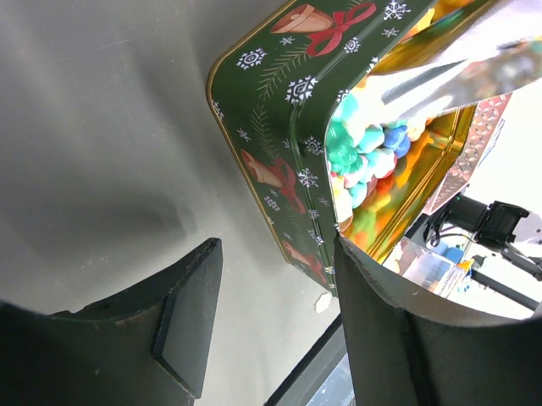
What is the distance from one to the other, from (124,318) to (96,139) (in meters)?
0.065

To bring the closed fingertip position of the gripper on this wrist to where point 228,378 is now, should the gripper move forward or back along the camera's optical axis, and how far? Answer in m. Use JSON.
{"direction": "forward", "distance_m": 0.108}

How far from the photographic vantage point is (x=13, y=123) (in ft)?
0.279

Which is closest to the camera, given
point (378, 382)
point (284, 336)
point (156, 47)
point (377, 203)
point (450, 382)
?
point (450, 382)

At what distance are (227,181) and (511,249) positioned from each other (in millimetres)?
585

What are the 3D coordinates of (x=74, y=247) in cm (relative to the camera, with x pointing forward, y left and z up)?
(11.3, 6.9, -1.5)

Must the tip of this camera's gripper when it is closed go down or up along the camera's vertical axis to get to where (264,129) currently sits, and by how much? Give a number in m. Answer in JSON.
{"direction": "up", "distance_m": 0.046}

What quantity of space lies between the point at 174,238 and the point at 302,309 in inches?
7.90

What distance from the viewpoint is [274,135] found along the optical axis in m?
0.120

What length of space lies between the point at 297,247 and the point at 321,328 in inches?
9.49

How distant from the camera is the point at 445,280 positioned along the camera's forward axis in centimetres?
34.5

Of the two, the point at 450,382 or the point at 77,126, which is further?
the point at 77,126

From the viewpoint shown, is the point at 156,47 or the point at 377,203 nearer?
the point at 156,47

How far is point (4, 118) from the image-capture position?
0.274ft

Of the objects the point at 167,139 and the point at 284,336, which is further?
the point at 284,336

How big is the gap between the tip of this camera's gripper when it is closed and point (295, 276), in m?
0.124

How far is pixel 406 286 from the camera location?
9.1 cm

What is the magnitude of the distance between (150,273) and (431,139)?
26.1cm

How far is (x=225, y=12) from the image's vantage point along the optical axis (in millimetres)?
117

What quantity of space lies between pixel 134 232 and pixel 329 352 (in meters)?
0.399

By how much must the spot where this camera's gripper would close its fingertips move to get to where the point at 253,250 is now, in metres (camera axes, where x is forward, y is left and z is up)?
(0.053, 0.014, -0.010)

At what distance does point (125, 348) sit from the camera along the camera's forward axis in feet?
0.192

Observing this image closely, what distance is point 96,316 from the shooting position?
0.064 m

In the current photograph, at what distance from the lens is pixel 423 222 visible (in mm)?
569

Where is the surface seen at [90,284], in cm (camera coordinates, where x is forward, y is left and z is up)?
(12.4, 7.0, -3.1)

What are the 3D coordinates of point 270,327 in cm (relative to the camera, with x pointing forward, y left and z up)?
(27.6, 0.4, -10.4)

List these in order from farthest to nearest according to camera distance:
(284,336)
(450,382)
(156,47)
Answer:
(284,336) → (156,47) → (450,382)
